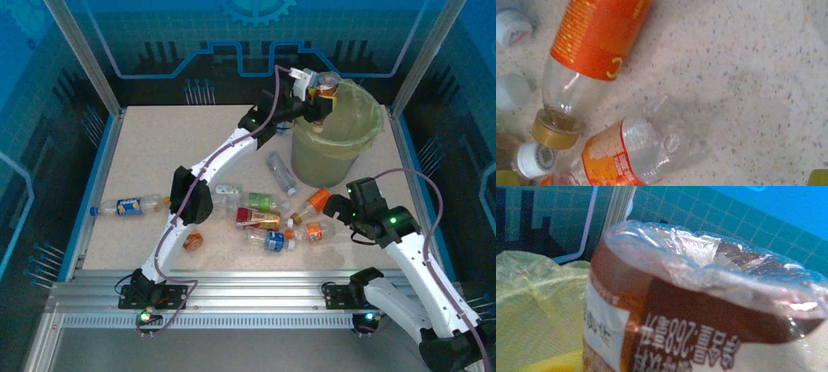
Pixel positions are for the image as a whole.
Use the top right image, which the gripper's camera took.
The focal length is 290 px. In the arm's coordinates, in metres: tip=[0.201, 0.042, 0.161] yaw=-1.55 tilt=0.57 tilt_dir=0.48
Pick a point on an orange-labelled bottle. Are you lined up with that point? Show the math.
Orange-labelled bottle: at (601, 19)
Going straight down, the gripper lands at: (712, 126)
Offset right in the picture ~ -0.068 m
Offset up in the picture ~ 0.080 m
Picture right, in the arm's axes = (cos(yaw), sin(yaw)) = (cos(-1.55), sin(-1.55)) = (0.021, -1.000)
Picture up, in the arm's axes = (-sin(yaw), cos(yaw)) = (1.000, 0.021)
Move = offset right * picture right + offset up * picture up = -0.068 * (0.021, -1.000) + 0.080 * (1.000, 0.021) = (0.079, 0.070) m
Goal = tip + move = (0.201, 0.042) + (0.079, 0.070) = (0.280, 0.112) m
Distance to move = sqrt(0.079**2 + 0.070**2) = 0.106 m
Lined up (within 0.02 m)? 0.106 >= 0.02, so no
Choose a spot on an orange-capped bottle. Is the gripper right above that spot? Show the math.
Orange-capped bottle: at (620, 167)
Going straight down, the gripper lands at: (712, 126)
Offset right in the picture ~ -0.056 m
Offset up in the picture ~ -0.022 m
Picture right, in the arm's axes = (cos(yaw), sin(yaw)) = (cos(-1.55), sin(-1.55)) = (0.021, -1.000)
Picture up, in the arm's axes = (-sin(yaw), cos(yaw)) = (1.000, 0.021)
Move = offset right * picture right + offset up * picture up = -0.056 * (0.021, -1.000) + (-0.022) * (1.000, 0.021) = (-0.023, 0.056) m
Goal = tip + move = (0.201, 0.042) + (-0.023, 0.056) = (0.178, 0.098) m
Distance to move = sqrt((-0.023)**2 + 0.056**2) = 0.061 m
Lined up (within 0.02 m)? 0.061 >= 0.02, so no
